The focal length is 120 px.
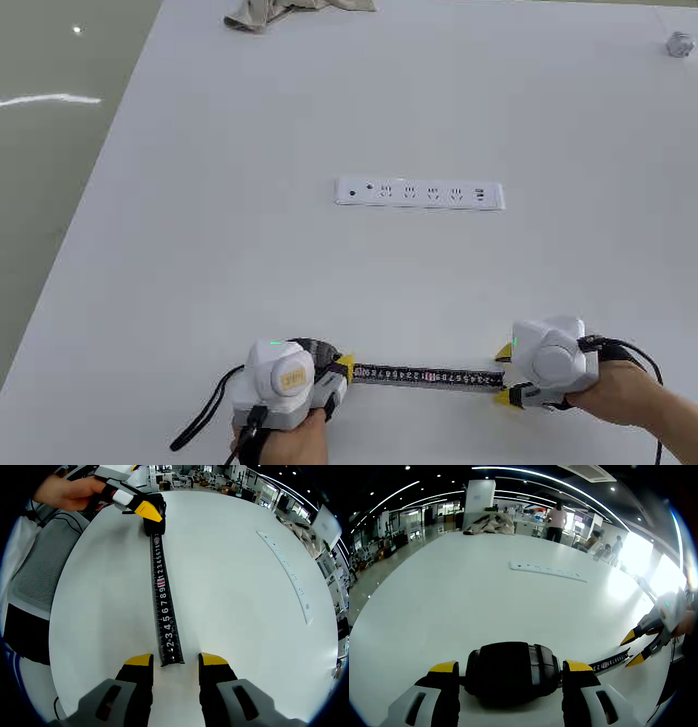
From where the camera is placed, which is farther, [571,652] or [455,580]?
[455,580]

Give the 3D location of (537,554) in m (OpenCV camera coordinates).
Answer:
(0.062, -0.184, 0.504)

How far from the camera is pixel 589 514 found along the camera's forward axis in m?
4.162

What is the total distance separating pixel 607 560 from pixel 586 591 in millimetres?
3597

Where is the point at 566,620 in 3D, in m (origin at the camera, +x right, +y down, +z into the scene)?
(0.088, 0.048, 0.228)

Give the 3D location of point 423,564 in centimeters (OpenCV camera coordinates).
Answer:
(-33.3, -11.5, 28.6)

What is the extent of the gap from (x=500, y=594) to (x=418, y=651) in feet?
0.625

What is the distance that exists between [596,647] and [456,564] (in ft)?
1.366

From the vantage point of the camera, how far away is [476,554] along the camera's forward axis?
1.278 feet

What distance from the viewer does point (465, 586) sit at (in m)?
0.243

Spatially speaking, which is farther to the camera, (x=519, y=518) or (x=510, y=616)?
(x=519, y=518)

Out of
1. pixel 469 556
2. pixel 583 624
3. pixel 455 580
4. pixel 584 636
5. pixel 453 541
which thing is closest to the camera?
pixel 584 636

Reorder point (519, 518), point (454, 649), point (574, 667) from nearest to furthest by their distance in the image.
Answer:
point (574, 667)
point (454, 649)
point (519, 518)

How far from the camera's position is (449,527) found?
3881 millimetres

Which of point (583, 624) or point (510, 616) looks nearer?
point (510, 616)

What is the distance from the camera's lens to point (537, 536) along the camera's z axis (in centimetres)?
304.1

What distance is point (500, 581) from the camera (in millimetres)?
283

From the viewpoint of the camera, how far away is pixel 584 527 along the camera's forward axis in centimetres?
293.8

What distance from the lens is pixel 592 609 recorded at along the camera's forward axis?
28.1cm

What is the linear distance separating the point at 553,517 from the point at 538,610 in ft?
9.694

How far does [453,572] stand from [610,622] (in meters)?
0.446

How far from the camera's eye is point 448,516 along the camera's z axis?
3.838 metres

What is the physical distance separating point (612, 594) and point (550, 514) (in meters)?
2.855
